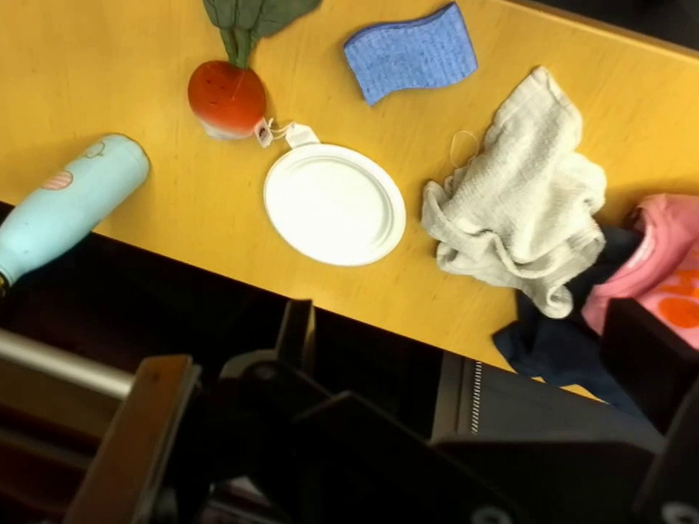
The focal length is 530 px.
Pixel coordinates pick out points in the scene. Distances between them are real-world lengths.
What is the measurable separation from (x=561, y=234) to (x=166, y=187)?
19.16 inches

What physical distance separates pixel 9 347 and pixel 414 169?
0.62m

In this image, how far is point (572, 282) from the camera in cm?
53.9

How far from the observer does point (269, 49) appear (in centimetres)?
53.8

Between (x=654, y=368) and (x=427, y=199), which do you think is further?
(x=427, y=199)

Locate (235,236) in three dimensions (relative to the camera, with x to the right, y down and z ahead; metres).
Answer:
(-0.153, -0.035, 0.726)

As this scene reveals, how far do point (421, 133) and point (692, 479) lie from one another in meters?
0.50

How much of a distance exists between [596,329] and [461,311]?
20.1 cm

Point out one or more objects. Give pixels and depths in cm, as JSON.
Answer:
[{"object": "white towel", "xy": [520, 196], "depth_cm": 49.2}]

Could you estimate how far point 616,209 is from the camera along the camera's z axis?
536 millimetres

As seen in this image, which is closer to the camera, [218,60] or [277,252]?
[218,60]

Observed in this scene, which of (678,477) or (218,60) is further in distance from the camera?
(218,60)

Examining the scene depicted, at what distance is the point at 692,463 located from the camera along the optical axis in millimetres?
74

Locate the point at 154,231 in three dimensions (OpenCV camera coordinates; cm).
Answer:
(-27.4, -4.3, 76.3)

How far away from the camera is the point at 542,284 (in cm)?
53.5

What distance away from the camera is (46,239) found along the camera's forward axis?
540 millimetres

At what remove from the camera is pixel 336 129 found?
57.6 centimetres

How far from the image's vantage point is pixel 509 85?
1.604 ft
